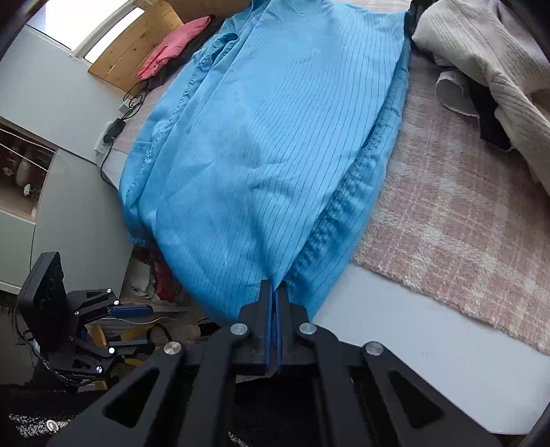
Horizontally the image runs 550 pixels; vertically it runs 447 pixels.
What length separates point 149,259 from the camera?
99.8 centimetres

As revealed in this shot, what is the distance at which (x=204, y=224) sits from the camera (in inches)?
6.91

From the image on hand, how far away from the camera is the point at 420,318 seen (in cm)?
9.5

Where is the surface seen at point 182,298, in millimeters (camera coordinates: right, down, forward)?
(-530, 425, 1105)

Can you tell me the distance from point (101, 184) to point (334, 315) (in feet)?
2.942

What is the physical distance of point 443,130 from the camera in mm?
115

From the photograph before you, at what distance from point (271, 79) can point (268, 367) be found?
0.231 m

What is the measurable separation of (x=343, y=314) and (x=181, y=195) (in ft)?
0.590

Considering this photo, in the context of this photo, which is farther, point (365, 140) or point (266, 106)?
point (266, 106)

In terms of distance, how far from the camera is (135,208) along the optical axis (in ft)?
0.852

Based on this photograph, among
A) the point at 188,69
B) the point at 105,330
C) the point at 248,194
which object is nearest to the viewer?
the point at 248,194

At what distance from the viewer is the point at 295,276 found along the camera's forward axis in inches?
5.04

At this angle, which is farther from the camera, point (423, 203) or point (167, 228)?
point (167, 228)

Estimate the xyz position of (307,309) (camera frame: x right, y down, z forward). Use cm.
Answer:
(2.0, 5.2, 12.2)

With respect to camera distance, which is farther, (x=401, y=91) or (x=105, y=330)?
(x=105, y=330)

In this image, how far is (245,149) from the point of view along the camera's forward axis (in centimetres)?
16.6

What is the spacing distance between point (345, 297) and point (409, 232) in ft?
0.186

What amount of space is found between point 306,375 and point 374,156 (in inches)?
4.93

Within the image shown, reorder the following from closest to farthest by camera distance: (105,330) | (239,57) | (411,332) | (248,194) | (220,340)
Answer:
(220,340), (411,332), (248,194), (239,57), (105,330)

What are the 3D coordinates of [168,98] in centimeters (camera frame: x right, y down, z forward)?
(-20.7, -24.7, 33.1)

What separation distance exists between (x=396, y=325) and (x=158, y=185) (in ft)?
0.935

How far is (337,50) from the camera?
0.148 m

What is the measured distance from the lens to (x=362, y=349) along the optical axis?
64 millimetres
